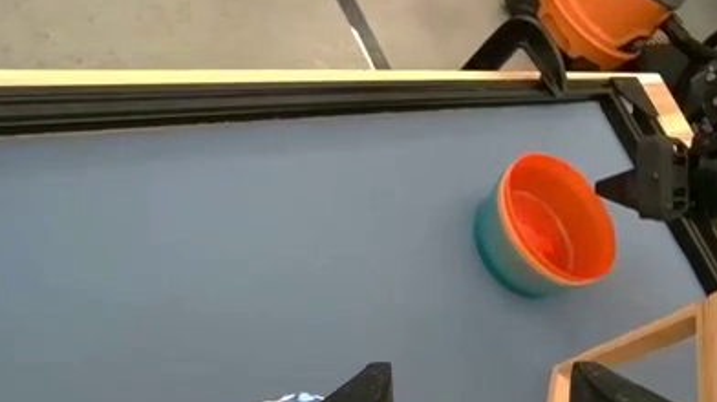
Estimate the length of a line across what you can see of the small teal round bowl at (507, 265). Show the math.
Actual span ≈ 9.4 cm
Edge pixels: (481, 203), (538, 297)
Span in the image = sqrt((538 - 481)^2 + (297 - 203)^2) = 110 px
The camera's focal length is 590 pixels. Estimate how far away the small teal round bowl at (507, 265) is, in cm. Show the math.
Depth = focal length * actual span / span in the image = 590 * 9.4 / 110 = 50.4 cm
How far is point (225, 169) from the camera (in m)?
0.41
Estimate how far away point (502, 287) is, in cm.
50.7
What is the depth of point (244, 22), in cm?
164.7
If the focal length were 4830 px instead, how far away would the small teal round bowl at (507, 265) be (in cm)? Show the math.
Depth = focal length * actual span / span in the image = 4830 * 9.4 / 110 = 412.7 cm
